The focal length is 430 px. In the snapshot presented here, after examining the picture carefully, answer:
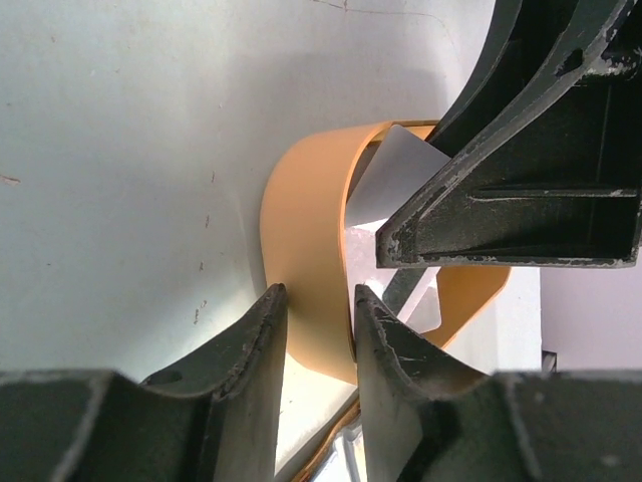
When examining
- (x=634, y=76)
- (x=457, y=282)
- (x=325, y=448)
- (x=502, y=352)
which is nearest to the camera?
(x=634, y=76)

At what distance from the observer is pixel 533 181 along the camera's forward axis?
0.140 metres

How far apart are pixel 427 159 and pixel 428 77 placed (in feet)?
0.435

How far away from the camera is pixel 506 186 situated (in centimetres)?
13.9

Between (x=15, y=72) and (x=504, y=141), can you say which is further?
(x=504, y=141)

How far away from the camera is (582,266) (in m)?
0.138

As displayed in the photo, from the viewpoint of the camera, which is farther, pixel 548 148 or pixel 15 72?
pixel 548 148

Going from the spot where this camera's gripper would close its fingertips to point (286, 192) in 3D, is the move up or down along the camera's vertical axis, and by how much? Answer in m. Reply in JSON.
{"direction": "up", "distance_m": 0.035}

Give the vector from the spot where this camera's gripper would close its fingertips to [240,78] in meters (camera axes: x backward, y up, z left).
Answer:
(-0.004, 0.076, 0.028)

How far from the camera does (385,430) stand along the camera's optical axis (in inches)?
2.69

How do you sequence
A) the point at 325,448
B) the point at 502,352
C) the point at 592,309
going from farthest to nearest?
the point at 592,309, the point at 502,352, the point at 325,448

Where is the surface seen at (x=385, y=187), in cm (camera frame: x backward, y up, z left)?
(-16.7, 2.1, -2.5)

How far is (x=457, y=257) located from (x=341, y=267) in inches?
1.62

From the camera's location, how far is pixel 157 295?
0.431ft

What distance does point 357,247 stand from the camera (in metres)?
0.172

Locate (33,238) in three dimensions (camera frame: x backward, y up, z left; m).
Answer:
(-0.105, 0.001, 0.070)

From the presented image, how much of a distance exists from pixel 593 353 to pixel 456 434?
66.9 centimetres

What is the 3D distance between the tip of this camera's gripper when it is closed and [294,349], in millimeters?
26

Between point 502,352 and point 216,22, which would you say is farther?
point 502,352

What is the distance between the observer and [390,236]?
13.9cm

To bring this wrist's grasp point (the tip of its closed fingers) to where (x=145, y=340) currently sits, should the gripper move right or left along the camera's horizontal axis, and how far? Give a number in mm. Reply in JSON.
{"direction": "left", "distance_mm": 52}

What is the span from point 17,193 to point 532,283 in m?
0.510

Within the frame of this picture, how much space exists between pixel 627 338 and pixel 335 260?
59.6 centimetres

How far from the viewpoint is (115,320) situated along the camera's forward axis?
12.1 cm

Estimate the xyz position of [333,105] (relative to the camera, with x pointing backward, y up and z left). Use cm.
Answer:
(-19.5, 6.1, -0.6)

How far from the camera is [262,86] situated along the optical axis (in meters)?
0.161

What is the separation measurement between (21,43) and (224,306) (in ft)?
0.305
